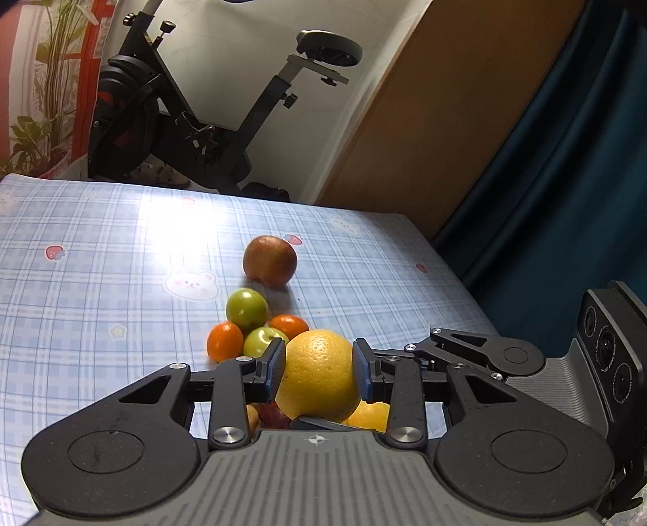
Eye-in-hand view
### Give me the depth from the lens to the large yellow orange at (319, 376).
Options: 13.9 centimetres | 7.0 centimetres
13.9 centimetres

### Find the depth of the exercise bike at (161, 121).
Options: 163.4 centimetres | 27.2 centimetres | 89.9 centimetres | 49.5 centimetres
89.9 centimetres

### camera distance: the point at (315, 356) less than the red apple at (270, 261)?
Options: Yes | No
Yes

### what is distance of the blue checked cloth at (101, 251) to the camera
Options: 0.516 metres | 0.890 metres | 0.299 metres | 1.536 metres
0.299 metres

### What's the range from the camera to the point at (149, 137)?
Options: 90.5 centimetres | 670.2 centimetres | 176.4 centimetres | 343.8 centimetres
90.5 centimetres

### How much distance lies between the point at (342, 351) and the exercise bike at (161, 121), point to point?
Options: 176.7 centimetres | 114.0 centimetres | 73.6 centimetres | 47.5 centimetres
114.0 centimetres

